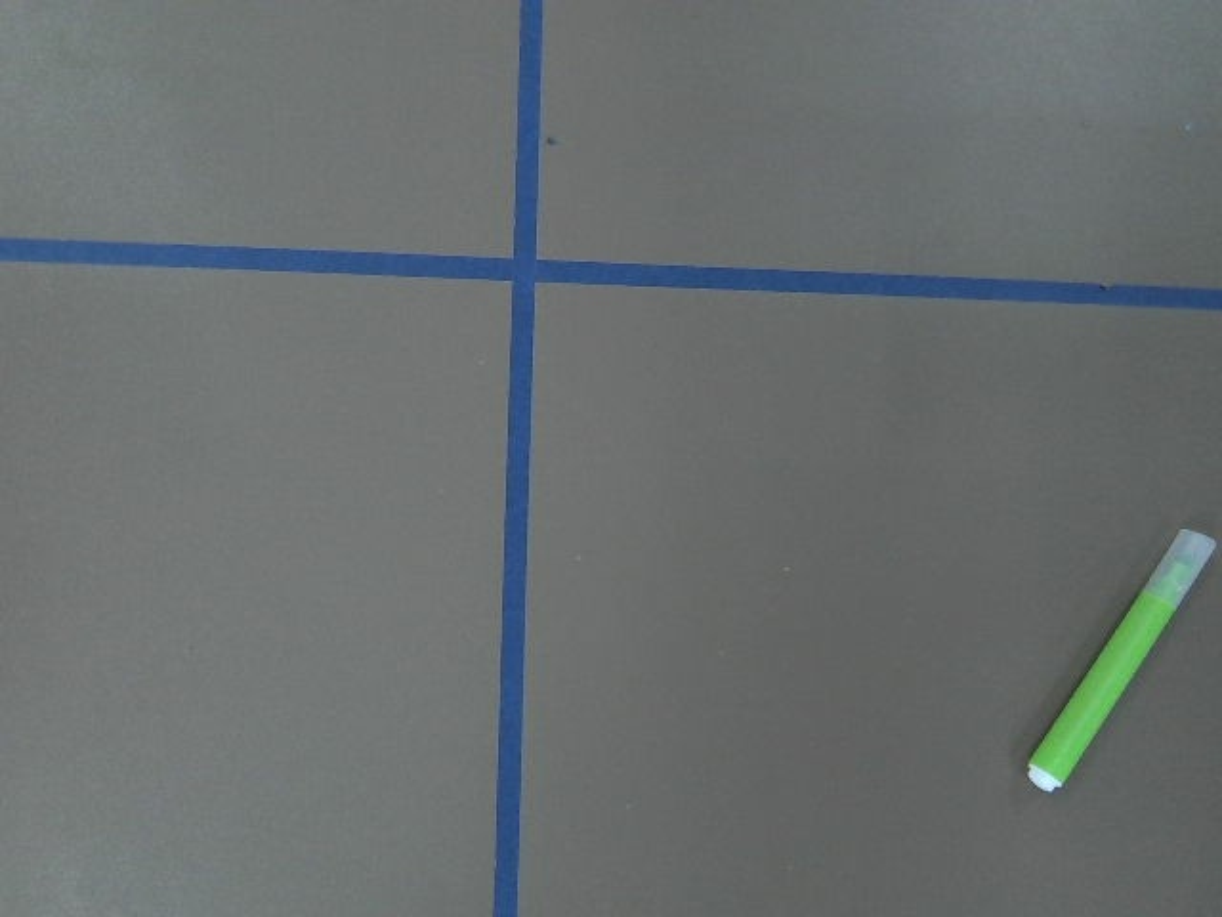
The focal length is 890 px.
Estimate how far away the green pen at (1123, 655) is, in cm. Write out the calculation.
Real span: about 13.4 cm
Endpoints: (1037, 786), (1202, 536)
Span in pixels = sqrt((1202 - 1037)^2 + (786 - 536)^2) = 300 px
Depth = focal length * real span / span in pixels = 890 * 13.4 / 300 = 39.8 cm
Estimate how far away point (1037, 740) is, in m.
0.397
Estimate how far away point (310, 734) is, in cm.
37.7
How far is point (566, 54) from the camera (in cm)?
39.8
